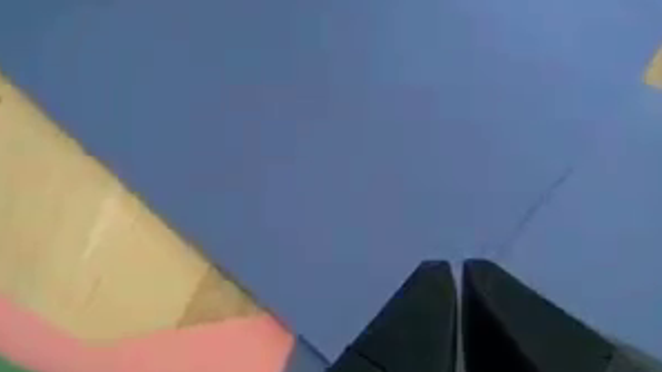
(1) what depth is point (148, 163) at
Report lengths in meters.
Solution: 0.198
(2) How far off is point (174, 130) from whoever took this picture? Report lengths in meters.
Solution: 0.204
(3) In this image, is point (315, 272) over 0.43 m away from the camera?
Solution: nope
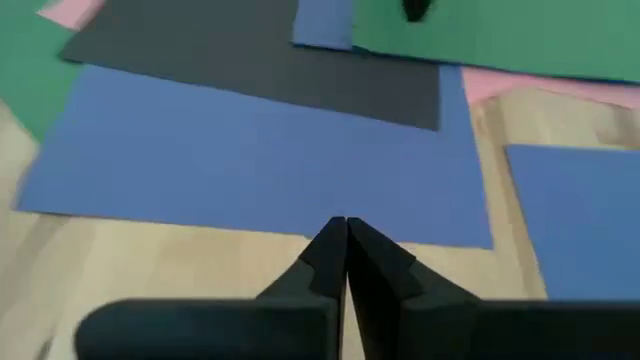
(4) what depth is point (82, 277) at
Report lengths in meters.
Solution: 0.187
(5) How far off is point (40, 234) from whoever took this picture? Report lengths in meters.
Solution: 0.198
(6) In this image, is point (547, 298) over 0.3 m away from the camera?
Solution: nope
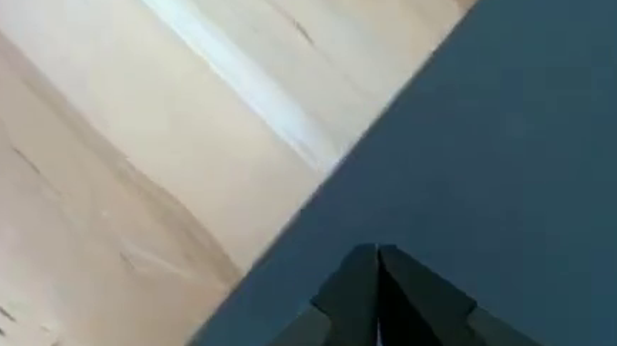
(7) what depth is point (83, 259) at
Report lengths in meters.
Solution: 0.149
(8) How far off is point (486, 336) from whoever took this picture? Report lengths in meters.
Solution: 0.060
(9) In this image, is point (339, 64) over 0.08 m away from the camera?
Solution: yep
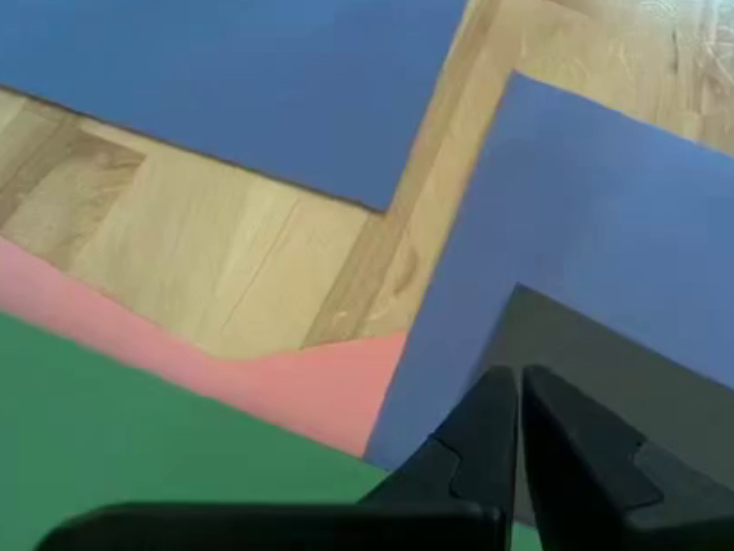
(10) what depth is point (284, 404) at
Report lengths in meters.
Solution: 0.165
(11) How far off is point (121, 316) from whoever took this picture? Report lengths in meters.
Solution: 0.173
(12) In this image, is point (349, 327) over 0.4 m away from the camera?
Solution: nope
